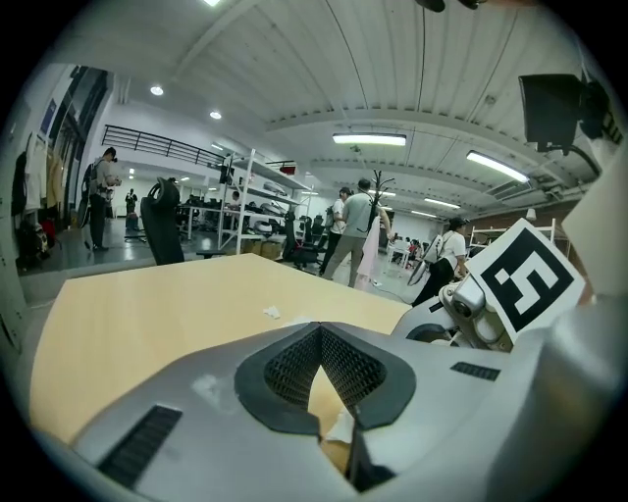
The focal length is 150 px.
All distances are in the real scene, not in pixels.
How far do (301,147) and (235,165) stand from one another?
180.6cm

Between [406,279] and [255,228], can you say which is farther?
[406,279]

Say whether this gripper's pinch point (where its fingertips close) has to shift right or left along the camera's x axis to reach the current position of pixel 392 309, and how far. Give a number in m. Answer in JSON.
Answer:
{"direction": "right", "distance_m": 0.291}

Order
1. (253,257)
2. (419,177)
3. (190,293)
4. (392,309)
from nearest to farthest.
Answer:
(190,293)
(392,309)
(253,257)
(419,177)

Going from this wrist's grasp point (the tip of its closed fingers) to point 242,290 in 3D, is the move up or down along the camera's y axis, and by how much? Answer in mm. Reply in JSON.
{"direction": "down", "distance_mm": 87}

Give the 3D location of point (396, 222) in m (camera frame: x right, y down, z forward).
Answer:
(2.989, -1.104, 5.249)

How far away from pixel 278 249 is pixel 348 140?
2303 millimetres

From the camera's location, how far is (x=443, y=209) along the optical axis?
4.404 metres

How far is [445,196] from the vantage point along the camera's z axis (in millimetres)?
3914

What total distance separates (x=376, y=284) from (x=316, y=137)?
3.317 metres

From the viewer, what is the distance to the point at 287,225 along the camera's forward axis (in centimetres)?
228.3

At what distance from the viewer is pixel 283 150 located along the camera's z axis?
3008 millimetres

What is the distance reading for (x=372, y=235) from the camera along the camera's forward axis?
1469 mm

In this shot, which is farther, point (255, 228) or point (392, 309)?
point (255, 228)

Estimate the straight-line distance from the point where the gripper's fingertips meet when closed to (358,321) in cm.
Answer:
38.9

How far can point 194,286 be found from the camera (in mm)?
417

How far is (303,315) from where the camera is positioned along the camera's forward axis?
1.394ft

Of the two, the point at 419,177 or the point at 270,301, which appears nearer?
the point at 270,301

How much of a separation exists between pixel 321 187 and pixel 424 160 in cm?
333.2

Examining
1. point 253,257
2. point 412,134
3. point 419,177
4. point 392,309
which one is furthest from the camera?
point 419,177

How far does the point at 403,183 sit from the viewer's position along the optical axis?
4036mm

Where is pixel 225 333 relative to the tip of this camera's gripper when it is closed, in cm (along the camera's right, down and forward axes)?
(-22.2, 13.8, 17.5)

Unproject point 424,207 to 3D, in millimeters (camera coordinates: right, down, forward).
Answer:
(3851, -1591, 4646)

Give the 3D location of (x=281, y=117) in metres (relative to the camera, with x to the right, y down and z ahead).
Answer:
(-0.653, -2.355, 2.054)

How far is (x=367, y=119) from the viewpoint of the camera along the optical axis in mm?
1628

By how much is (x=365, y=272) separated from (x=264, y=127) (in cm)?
311.3

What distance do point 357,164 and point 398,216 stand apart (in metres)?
2.810
